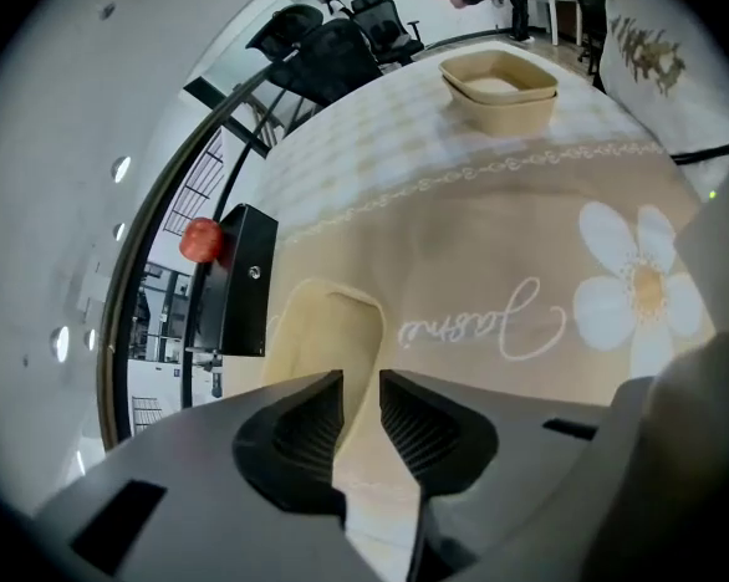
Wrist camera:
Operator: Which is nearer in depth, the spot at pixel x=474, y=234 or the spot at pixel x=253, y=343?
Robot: The spot at pixel x=474, y=234.
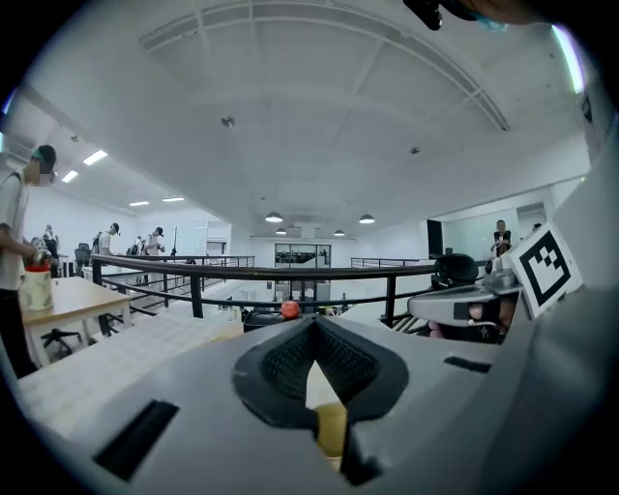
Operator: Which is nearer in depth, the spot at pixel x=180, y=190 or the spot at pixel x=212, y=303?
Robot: The spot at pixel x=212, y=303.
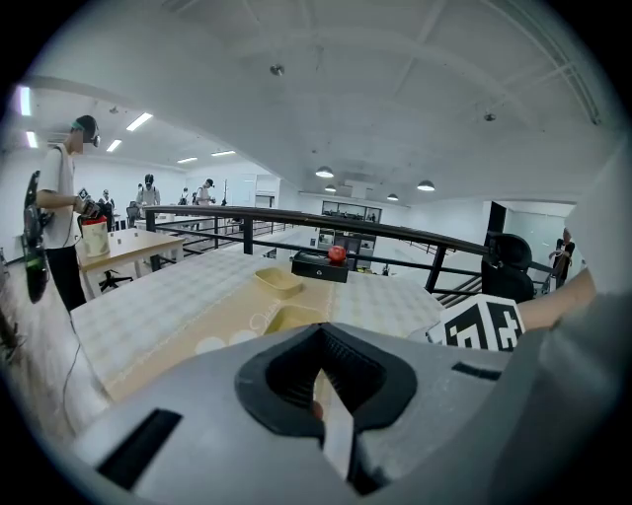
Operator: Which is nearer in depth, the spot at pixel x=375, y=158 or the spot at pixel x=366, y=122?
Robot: The spot at pixel x=366, y=122.
